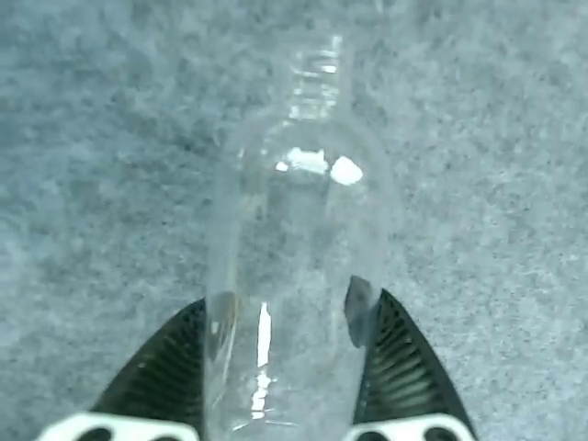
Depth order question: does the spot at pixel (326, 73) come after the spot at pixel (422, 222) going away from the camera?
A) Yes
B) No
B) No
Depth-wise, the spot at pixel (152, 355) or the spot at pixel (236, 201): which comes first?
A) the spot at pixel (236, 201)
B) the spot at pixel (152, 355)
B) the spot at pixel (152, 355)
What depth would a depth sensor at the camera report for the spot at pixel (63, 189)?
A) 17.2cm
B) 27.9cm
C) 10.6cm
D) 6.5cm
C) 10.6cm
